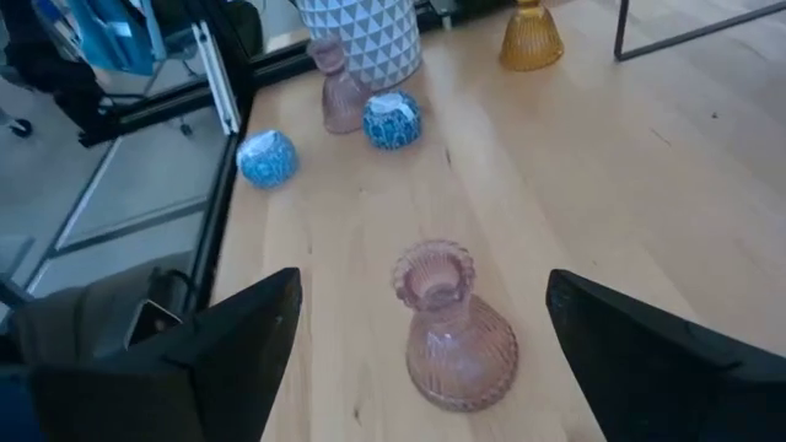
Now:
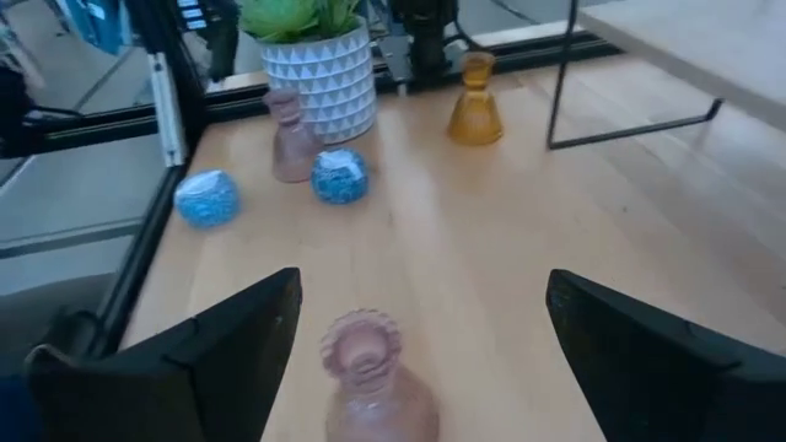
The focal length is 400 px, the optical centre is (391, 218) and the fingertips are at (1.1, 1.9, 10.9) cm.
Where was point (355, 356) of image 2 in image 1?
[428, 287]
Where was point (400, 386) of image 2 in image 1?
[476, 316]
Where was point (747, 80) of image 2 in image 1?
out of view
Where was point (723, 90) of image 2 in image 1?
out of view
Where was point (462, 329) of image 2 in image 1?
[535, 259]
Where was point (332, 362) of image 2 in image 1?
[405, 292]
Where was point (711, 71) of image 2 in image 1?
out of view
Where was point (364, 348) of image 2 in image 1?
[436, 278]
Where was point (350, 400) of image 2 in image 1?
[427, 331]
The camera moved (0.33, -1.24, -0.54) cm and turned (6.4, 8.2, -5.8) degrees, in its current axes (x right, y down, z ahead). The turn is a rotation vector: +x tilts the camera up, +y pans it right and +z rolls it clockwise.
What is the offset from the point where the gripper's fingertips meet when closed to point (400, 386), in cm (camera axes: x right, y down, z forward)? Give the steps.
In image 1: (476, 316)
Lens distortion: small
With the camera's turn undone = (476, 316) rotated by (-6.4, -8.2, 5.8) degrees = (407, 368)
Parallax in y = 368 - 386 = -18 px
Pixels from centre = 368 - 218 = 150 px
Depth = (focal length * move down - pixels from centre * move ahead) / parallax = (400 * (-1.24) - 150 * (-0.54)) / (-18) = (-496 - (-81)) / (-18) = -415 / (-18) = 23.1 cm
Right of the camera = (x - centre x) * depth / focal length = (400 - 391) * 23.1 / 400 = 0.5 cm
Down from the camera = (y - centre y) * depth / focal length = (386 - 218) * 23.1 / 400 = 9.7 cm
From the fingertips = (right, down, depth) - fingertips = (0.5, 9.7, 23.1) - (1.1, 1.9, 10.9) = (-0.6, 7.8, 12.2) cm
Would the fingertips close on that exact spot? no
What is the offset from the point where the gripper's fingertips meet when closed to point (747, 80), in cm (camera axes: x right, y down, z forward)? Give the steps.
In image 1: out of view, so can't triangulate
Depth by eye ≈ 21.9 cm
Right of the camera ≈ 19.7 cm
Down from the camera ≈ -7.6 cm
From the fingertips = (right, down, depth) - fingertips = (19.7, -7.6, 21.9) - (1.1, 1.9, 10.9) = (18.6, -9.5, 11.0) cm
Would the fingertips close on that exact spot? no
